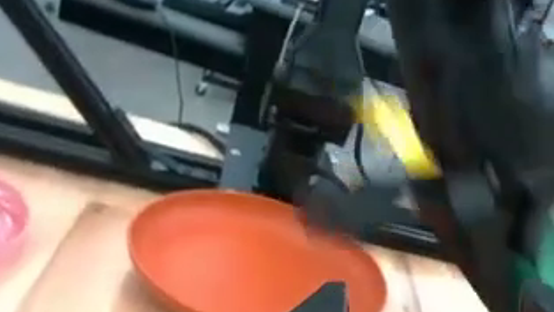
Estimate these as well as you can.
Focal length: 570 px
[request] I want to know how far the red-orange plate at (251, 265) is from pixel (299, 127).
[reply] 14.7 cm
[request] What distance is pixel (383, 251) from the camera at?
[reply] 57.0 cm
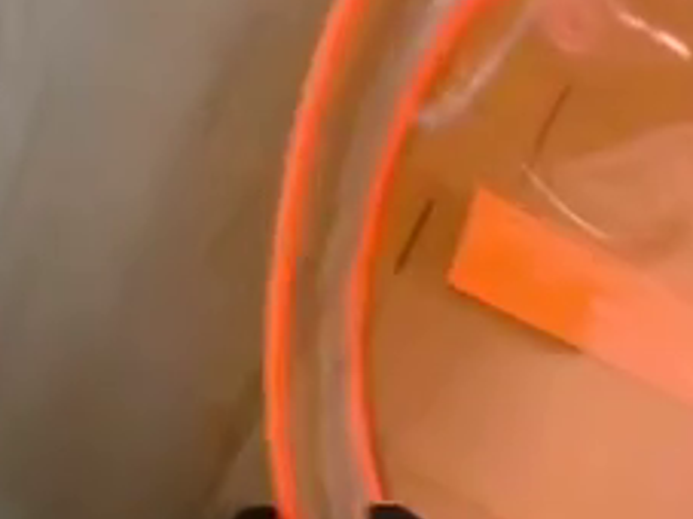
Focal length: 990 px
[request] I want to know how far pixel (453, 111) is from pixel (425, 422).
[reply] 3.9 cm
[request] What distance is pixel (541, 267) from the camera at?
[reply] 13.3 cm
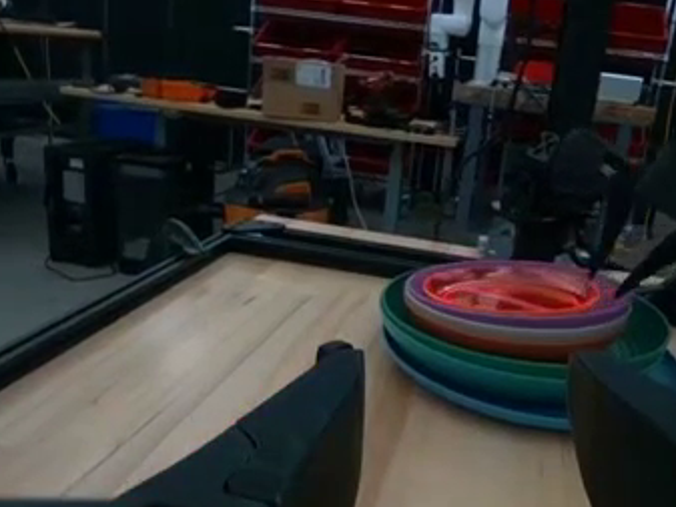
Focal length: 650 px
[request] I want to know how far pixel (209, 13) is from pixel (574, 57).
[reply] 353.3 cm
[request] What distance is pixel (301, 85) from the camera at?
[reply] 263.2 cm
